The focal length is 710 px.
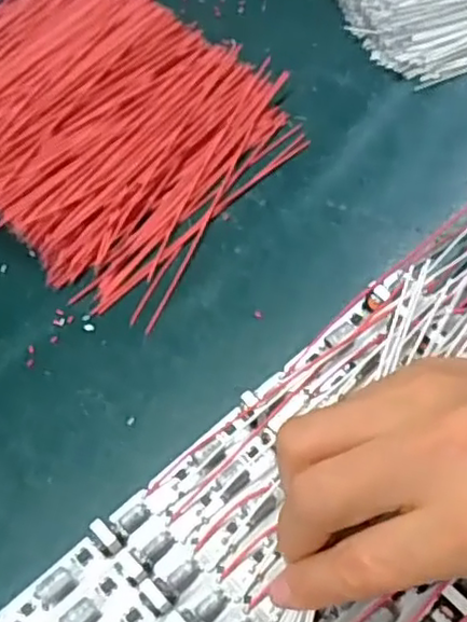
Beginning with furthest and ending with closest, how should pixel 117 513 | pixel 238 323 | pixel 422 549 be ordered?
pixel 238 323, pixel 117 513, pixel 422 549

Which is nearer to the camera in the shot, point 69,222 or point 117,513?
point 117,513

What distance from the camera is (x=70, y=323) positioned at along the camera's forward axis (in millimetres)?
322

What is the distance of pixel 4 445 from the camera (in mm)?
291

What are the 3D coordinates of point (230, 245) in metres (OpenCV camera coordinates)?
(-0.001, -0.030, 0.339)

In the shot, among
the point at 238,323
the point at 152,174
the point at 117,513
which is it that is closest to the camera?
the point at 117,513

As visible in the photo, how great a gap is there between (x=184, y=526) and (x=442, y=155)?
221 millimetres

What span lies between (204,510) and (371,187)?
0.182m

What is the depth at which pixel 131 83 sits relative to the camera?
1.219 feet

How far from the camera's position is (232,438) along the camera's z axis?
28.1 centimetres

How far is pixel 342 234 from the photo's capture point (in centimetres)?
34.0

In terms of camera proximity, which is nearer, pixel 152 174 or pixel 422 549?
pixel 422 549

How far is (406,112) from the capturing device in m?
0.380

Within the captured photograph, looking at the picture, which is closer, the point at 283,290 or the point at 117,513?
the point at 117,513

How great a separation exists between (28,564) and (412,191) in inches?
9.50

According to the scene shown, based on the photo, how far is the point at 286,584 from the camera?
0.754 feet

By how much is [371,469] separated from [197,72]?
254mm

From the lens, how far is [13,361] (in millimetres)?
312

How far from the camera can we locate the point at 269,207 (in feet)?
1.147

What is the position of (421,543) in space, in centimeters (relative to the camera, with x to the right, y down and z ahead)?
(5.2, 6.4, 18.9)

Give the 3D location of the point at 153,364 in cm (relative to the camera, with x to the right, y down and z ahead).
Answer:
(-3.4, 2.4, 30.8)

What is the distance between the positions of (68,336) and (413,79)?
228 millimetres

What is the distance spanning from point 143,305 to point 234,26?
0.627ft
